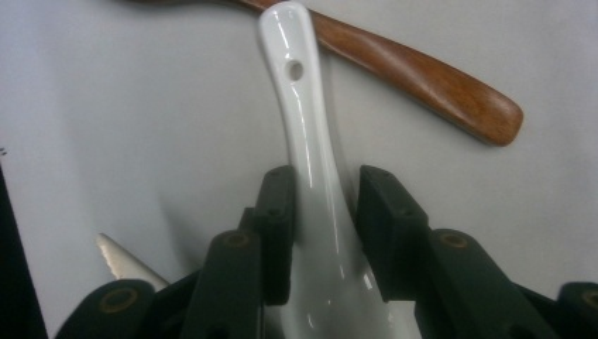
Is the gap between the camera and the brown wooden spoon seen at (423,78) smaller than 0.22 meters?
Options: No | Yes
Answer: Yes
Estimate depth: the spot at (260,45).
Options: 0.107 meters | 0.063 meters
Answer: 0.107 meters
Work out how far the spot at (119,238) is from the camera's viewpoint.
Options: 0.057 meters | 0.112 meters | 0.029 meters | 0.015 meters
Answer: 0.112 meters
